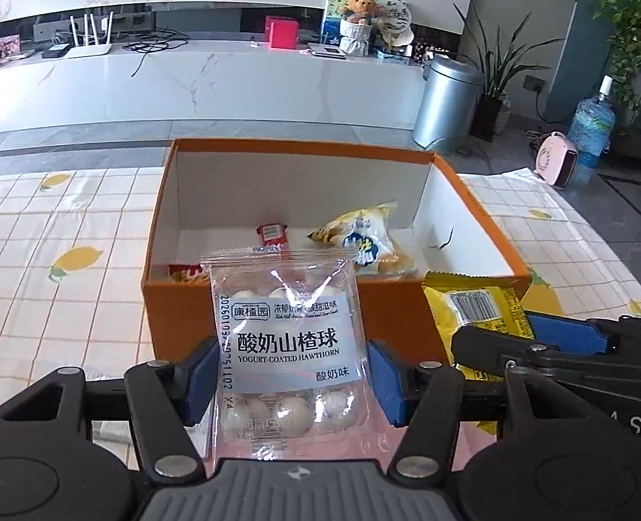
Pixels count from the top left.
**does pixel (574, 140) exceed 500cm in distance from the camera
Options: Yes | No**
No

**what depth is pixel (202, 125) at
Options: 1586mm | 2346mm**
1586mm

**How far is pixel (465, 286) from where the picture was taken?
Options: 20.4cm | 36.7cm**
20.4cm

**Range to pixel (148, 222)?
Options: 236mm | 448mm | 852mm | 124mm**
448mm

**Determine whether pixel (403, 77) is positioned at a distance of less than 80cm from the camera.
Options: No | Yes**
No

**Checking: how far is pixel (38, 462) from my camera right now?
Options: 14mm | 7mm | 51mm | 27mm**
51mm

